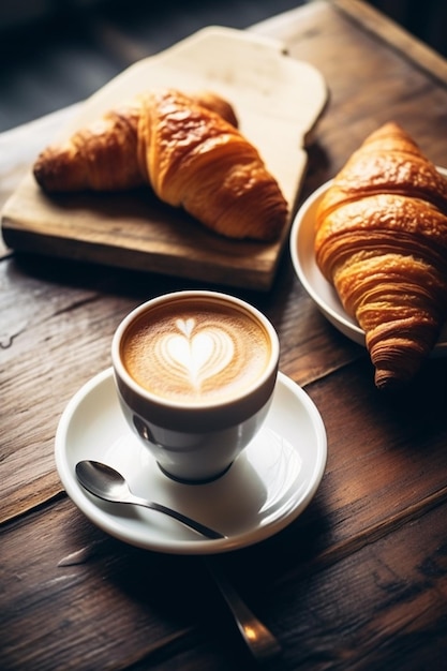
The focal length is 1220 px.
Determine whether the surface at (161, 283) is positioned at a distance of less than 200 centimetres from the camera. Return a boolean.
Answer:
True
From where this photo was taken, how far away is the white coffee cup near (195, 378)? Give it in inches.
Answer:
24.3 inches
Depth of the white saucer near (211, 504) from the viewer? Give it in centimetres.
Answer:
63.9 centimetres
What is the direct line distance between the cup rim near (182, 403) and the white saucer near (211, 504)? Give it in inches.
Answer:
2.8 inches
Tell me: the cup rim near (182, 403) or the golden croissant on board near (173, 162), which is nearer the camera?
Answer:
The cup rim
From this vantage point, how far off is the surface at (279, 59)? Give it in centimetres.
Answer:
98.7 centimetres
